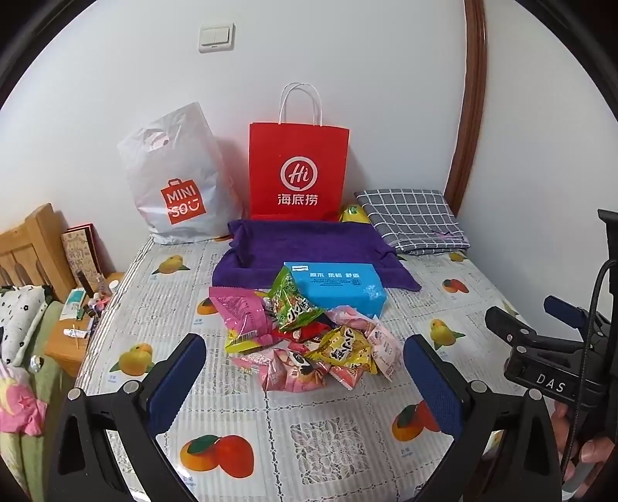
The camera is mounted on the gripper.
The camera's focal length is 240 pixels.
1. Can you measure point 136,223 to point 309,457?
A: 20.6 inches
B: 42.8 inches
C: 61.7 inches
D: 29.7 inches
D
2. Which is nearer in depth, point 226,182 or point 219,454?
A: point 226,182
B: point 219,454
B
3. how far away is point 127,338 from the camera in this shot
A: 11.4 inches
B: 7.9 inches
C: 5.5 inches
A
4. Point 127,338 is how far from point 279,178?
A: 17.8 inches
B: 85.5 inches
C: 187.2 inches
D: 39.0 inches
A
